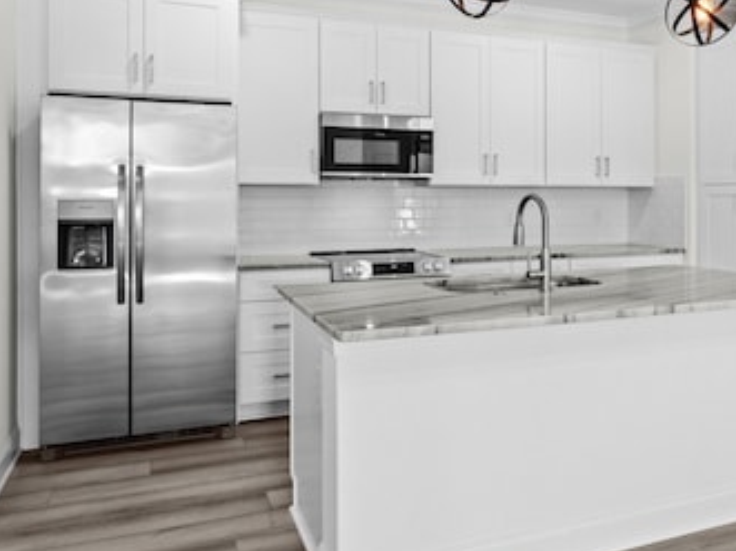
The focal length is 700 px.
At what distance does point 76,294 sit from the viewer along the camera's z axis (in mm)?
3597

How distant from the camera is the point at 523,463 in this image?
95.0 inches

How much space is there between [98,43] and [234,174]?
38.6 inches

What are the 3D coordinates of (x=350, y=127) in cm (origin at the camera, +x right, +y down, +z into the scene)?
(-11, -96, 446)

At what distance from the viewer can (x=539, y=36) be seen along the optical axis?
16.8ft

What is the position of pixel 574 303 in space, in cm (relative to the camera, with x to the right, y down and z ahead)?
(70, 9, 233)

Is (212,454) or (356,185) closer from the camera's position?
(212,454)

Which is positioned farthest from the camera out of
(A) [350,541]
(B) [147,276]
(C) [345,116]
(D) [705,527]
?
(C) [345,116]

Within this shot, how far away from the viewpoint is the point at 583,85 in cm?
500

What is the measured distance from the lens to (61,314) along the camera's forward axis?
3597 millimetres

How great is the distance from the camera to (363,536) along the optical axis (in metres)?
2.27

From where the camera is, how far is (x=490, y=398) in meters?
2.35

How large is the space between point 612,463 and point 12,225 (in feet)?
9.81

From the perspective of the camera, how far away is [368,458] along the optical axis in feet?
7.35

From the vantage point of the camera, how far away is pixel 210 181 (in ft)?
12.2

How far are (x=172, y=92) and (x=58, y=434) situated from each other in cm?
182

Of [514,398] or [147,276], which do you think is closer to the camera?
[514,398]

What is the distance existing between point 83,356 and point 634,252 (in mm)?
3648

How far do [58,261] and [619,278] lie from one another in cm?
265

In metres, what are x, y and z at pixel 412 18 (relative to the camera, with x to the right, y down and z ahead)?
(0.32, -1.85, 4.85)

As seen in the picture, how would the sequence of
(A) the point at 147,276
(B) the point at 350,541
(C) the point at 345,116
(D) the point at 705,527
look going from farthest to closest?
(C) the point at 345,116, (A) the point at 147,276, (D) the point at 705,527, (B) the point at 350,541

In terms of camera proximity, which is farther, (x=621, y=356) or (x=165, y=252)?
(x=165, y=252)

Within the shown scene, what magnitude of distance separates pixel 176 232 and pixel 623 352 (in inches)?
90.7
